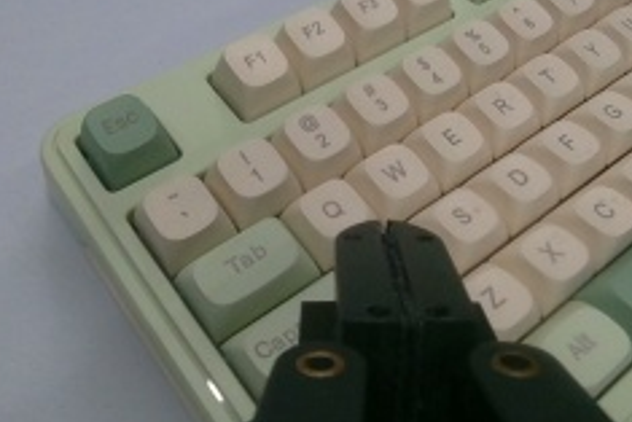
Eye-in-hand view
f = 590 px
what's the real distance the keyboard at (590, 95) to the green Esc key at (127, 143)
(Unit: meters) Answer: 0.126
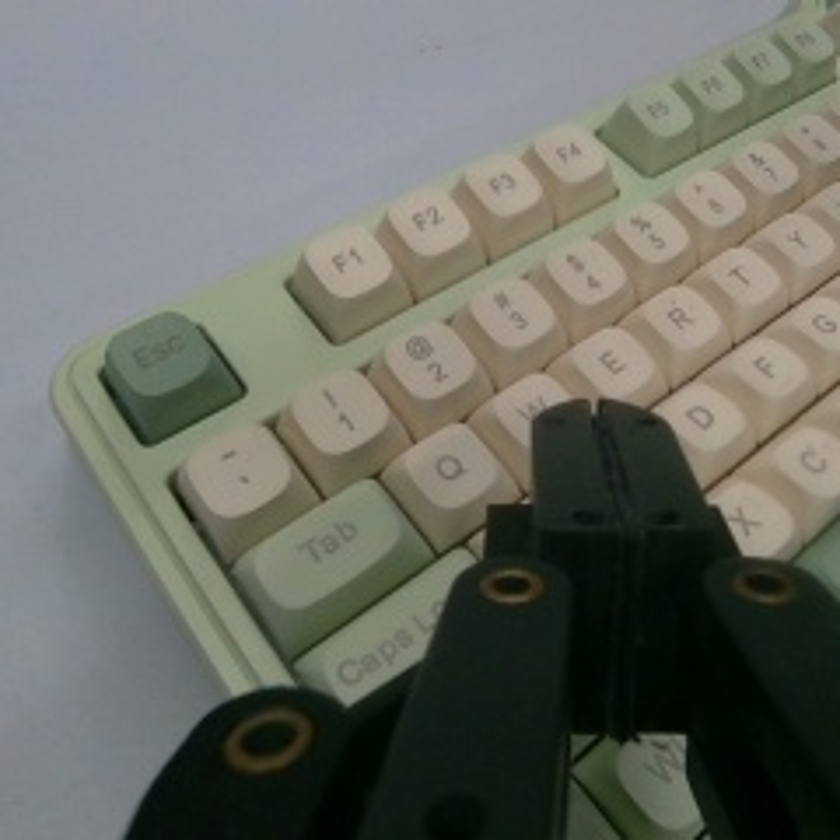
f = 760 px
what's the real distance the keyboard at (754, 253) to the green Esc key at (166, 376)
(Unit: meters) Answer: 0.119
